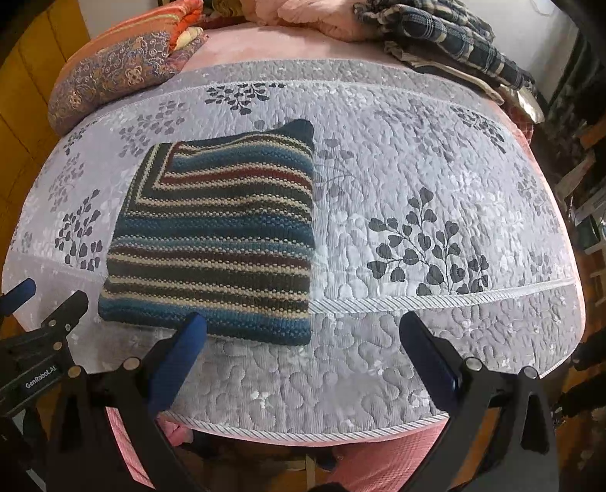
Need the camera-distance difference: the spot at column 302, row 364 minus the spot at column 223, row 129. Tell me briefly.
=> Around -147 millimeters, I think.
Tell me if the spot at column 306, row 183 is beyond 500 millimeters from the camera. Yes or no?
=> No
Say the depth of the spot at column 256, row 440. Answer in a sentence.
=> The spot at column 256, row 440 sits about 183 millimeters away.
